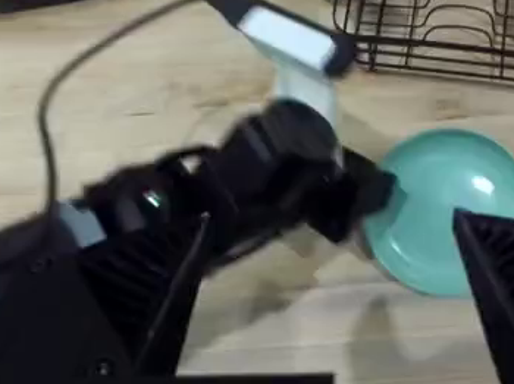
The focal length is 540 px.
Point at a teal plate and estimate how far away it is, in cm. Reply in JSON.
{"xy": [457, 172], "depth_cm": 57.0}
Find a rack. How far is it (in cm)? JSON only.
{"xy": [433, 18], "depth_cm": 66.5}
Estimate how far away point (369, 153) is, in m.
0.616
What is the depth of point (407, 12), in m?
0.670
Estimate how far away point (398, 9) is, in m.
0.671
